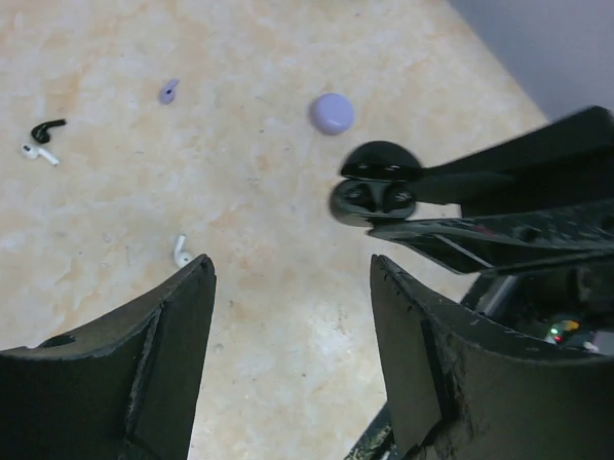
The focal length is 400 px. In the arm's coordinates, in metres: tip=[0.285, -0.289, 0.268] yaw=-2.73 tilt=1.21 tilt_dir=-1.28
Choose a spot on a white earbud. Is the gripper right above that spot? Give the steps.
White earbud: pixel (29, 151)
Going straight down, the gripper lands at: (217, 314)
Gap right in the picture: about -0.178 m
Gap up in the picture: about 0.134 m
Picture right, in the arm's axes = (cos(yaw), sin(yaw)) = (cos(-2.73), sin(-2.73)) = (-0.916, -0.400)
Picture up, in the arm's axes = (-sin(yaw), cos(yaw)) = (0.400, -0.916)
Move = gap right * picture right + gap up * picture up = -0.178 * (-0.916, -0.400) + 0.134 * (0.400, -0.916) = (0.217, -0.052) m
Target = tip + move = (0.285, -0.289) + (0.217, -0.052) = (0.502, -0.341) m
Length of the move = sqrt(0.217^2 + (-0.052)^2) = 0.223 m
Lined up (within 0.02 m)? 0.223 >= 0.02, so no
